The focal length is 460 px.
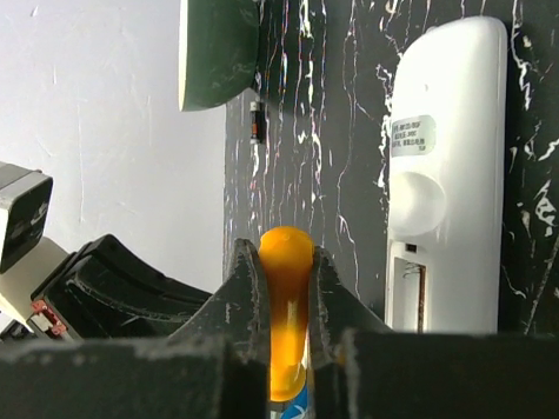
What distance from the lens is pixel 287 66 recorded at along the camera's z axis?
363 millimetres

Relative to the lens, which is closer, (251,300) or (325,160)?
(251,300)

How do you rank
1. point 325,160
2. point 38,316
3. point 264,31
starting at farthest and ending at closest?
point 264,31 > point 325,160 > point 38,316

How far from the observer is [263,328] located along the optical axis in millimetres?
88

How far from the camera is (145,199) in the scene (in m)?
0.730

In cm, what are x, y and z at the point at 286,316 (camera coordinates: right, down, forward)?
(0.2, 2.9, 12.5)

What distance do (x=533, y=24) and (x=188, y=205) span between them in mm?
661

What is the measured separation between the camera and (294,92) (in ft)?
1.129

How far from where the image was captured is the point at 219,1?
0.439 metres

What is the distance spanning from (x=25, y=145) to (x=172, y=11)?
0.296 metres

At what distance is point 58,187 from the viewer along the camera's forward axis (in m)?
0.702

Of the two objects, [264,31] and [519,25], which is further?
[264,31]

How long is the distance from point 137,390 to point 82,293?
0.217 meters

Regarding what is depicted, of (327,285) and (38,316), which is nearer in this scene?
(327,285)

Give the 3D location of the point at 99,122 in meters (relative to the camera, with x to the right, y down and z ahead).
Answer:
(-0.271, -0.131, 0.704)

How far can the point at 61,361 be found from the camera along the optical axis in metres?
0.036

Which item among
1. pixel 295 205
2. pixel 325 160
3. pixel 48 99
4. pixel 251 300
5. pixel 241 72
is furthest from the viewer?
pixel 48 99

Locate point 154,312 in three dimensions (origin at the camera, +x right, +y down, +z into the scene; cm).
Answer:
(-6.5, 5.3, 24.4)

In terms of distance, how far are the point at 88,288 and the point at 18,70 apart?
0.574 m

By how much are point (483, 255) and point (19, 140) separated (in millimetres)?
714

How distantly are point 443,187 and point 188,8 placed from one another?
0.362 metres

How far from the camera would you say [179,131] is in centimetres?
72.9

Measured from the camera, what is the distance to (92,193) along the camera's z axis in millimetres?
713
